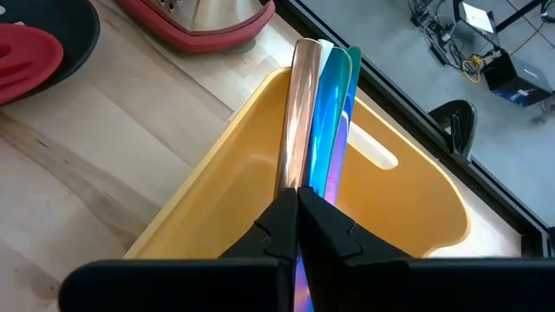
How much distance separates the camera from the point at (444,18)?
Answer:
Depth: 2.59 meters.
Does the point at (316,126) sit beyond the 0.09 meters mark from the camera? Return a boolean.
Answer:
true
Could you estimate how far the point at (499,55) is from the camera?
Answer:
I'd estimate 2.47 meters.
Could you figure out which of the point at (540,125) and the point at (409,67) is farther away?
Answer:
The point at (540,125) is more distant.
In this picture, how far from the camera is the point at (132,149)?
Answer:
The point at (132,149) sits about 0.18 meters away.
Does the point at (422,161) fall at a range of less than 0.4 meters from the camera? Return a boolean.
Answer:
true
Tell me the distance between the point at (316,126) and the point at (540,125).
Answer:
It comes to 3.57 meters.
